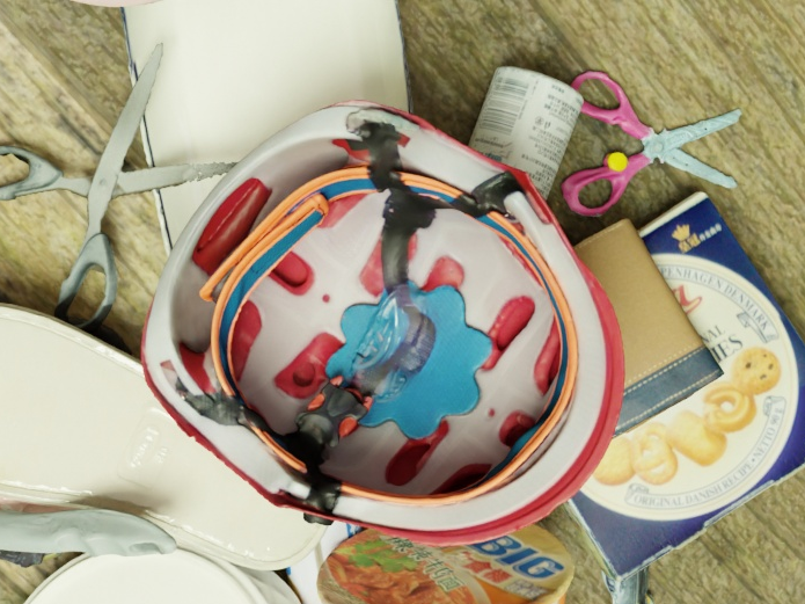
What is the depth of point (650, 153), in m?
0.679
